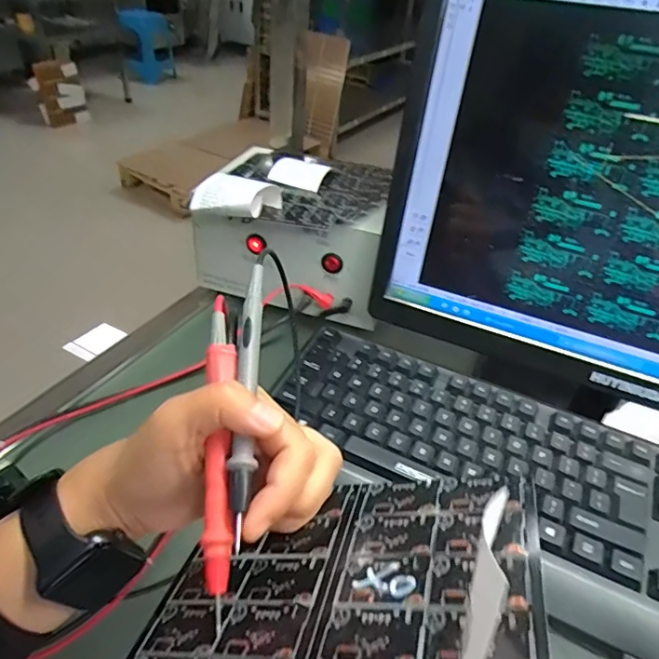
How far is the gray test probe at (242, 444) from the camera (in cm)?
25.6
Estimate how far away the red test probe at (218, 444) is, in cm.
24.5
